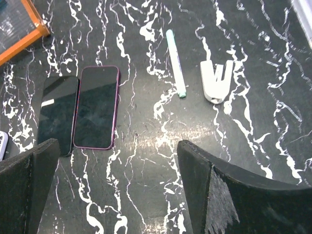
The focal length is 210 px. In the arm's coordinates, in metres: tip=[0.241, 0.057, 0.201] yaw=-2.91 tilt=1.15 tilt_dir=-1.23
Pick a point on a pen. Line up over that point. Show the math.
Pen: at (176, 63)
Where the gripper would land: (152, 160)
Gap right in the image ≈ 0.047 m
Gap up in the image ≈ 0.156 m
Image right, in the arm's axes = (cos(yaw), sin(yaw)) = (cos(-2.91), sin(-2.91)) = (-0.973, -0.230)
Image up, in the arm's axes = (-sin(yaw), cos(yaw)) = (0.230, -0.973)
Move = gap right × image right + gap up × image up = 0.047 × (-0.973, -0.230) + 0.156 × (0.230, -0.973) = (-0.010, -0.163) m
Target = tip + move = (0.241, 0.057) + (-0.010, -0.163) = (0.231, -0.106) m
Length of the move = √((-0.010)² + (-0.163)²) = 0.163 m
Lined up to begin with (within 0.02 m)? 0.163 ≥ 0.02, so no
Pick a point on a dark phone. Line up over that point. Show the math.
Dark phone: at (57, 114)
Where the gripper would land: (152, 160)
Gap right in the image ≈ -0.165 m
Gap up in the image ≈ 0.084 m
Image right, in the arm's axes = (cos(yaw), sin(yaw)) = (cos(-2.91), sin(-2.91)) = (-0.973, -0.230)
Image up, in the arm's axes = (-sin(yaw), cos(yaw)) = (0.230, -0.973)
Move = gap right × image right + gap up × image up = -0.165 × (-0.973, -0.230) + 0.084 × (0.230, -0.973) = (0.180, -0.044) m
Target = tip + move = (0.241, 0.057) + (0.180, -0.044) = (0.421, 0.013) m
Length of the move = √(0.180² + (-0.044)²) = 0.185 m
Lined up to begin with (within 0.02 m)? 0.185 ≥ 0.02, so no
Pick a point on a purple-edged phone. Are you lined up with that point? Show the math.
Purple-edged phone: at (95, 107)
Where the gripper would land: (152, 160)
Gap right in the image ≈ -0.094 m
Gap up in the image ≈ 0.091 m
Image right, in the arm's axes = (cos(yaw), sin(yaw)) = (cos(-2.91), sin(-2.91)) = (-0.973, -0.230)
Image up, in the arm's axes = (-sin(yaw), cos(yaw)) = (0.230, -0.973)
Move = gap right × image right + gap up × image up = -0.094 × (-0.973, -0.230) + 0.091 × (0.230, -0.973) = (0.112, -0.067) m
Target = tip + move = (0.241, 0.057) + (0.112, -0.067) = (0.353, -0.010) m
Length of the move = √(0.112² + (-0.067)²) = 0.131 m
Lined up (within 0.02 m)? 0.131 ≥ 0.02, so no
